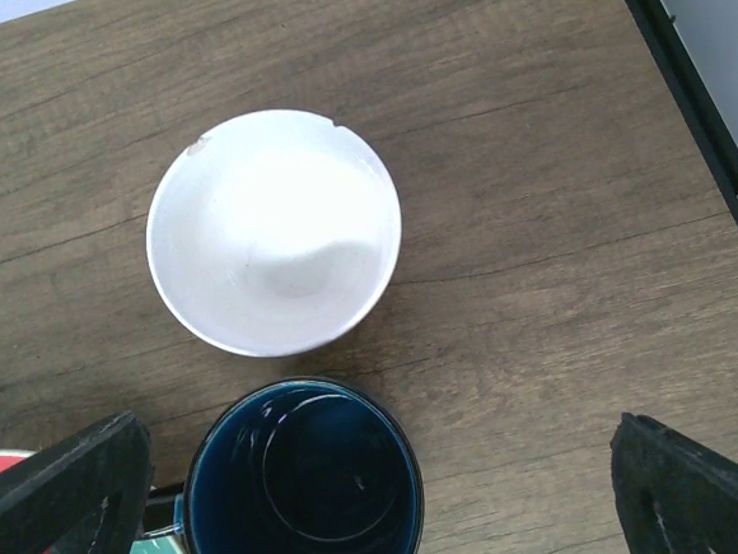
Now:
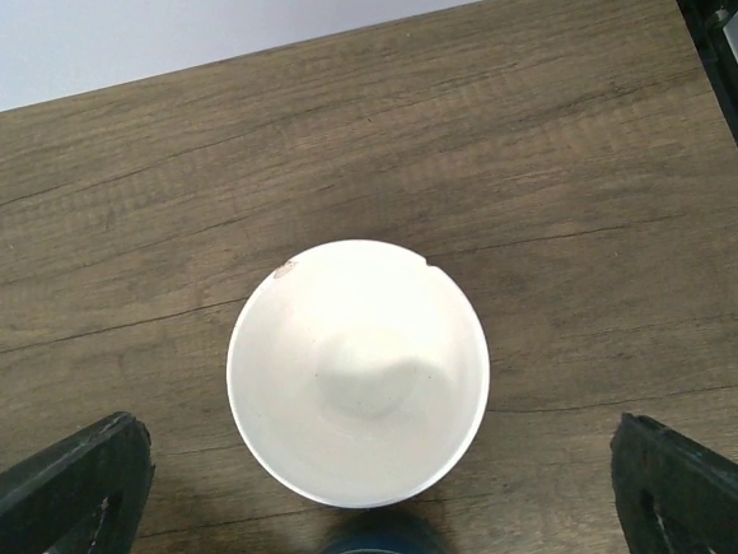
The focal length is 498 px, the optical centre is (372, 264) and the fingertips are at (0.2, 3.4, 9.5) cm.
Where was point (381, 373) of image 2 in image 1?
[309, 255]
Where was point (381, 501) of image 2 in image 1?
[307, 345]
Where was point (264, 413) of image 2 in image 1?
[189, 286]
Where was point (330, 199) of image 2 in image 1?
[250, 103]
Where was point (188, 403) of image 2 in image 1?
[125, 310]
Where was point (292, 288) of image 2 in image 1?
[206, 164]
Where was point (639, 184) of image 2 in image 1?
[545, 59]
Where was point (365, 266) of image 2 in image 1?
[277, 138]
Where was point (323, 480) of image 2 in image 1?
[255, 343]
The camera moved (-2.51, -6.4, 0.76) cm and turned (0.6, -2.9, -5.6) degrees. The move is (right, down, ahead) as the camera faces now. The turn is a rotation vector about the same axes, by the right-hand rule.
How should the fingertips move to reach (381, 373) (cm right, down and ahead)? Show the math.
In image 1: (309, 255)
Lens distortion: small
With the camera's turn undone = (309, 255) rotated by (-0.6, 2.9, 5.6) degrees = (335, 255)
Disparity in y = 255 − 373 = -118 px
Pixels from centre = 255 − 264 = -9 px
Depth = (focal length × move down − pixels from centre × move ahead) ÷ disparity = (498 × (-6.4) − (-9) × 0.76) ÷ (-118) = (-3187.2 − (-6.84)) ÷ (-118) = -3180.36 ÷ (-118) = 27.0 cm
Right of the camera = (x − centre x) × depth ÷ focal length = (381 − 372) × 27.0 ÷ 498 = 0.5 cm
Down from the camera = (y − centre y) × depth ÷ focal length = (373 − 264) × 27.0 ÷ 498 = 5.9 cm
Offset = (right, down, depth) − fingertips = (0.5, 5.9, 27.0) − (0.2, 3.4, 9.5) = (0.3, 2.5, 17.5) cm
Between the fingers? no
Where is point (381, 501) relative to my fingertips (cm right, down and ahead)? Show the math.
In image 1: (307, 345)
Lens distortion: small
With the camera's turn undone = (307, 345) rotated by (-0.6, 2.9, 5.6) degrees = (325, 344)
Disparity in y = 344 − 501 = -157 px
Pixels from centre = 344 − 264 = 80 px
Depth = (focal length × move down − pixels from centre × move ahead) ÷ disparity = (498 × (-6.4) − 80 × 0.76) ÷ (-157) = (-3187.2 − 60.8) ÷ (-157) = -3248 ÷ (-157) = 20.7 cm
Right of the camera = (x − centre x) × depth ÷ focal length = (381 − 372) × 20.7 ÷ 498 = 0.4 cm
Down from the camera = (y − centre y) × depth ÷ focal length = (501 − 264) × 20.7 ÷ 498 = 9.9 cm
Offset = (right, down, depth) − fingertips = (0.4, 9.9, 20.7) − (0.2, 3.4, 9.5) = (0.2, 6.5, 11.2) cm
Between the fingers? no
